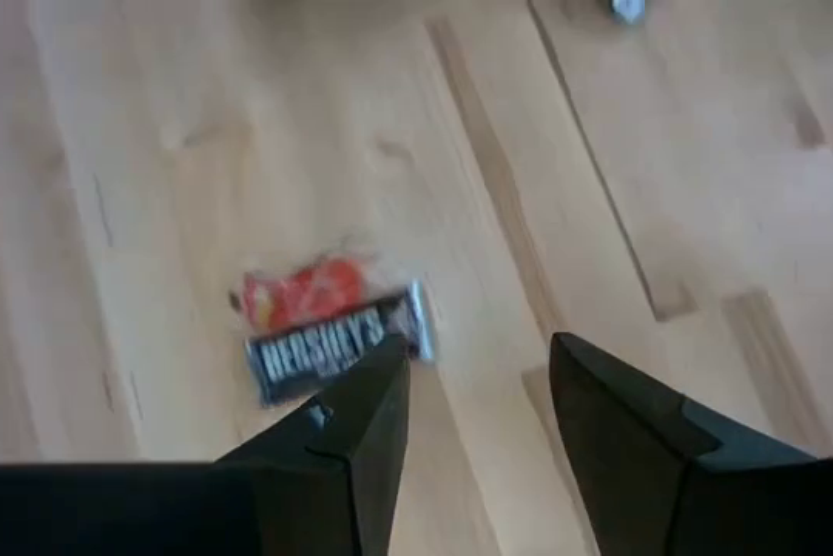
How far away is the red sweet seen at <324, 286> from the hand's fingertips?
approximately 4.5 inches
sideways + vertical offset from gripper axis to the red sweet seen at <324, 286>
left 2.3 inches, then down 0.8 inches
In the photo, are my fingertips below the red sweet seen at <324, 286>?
yes
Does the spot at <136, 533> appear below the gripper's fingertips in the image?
yes
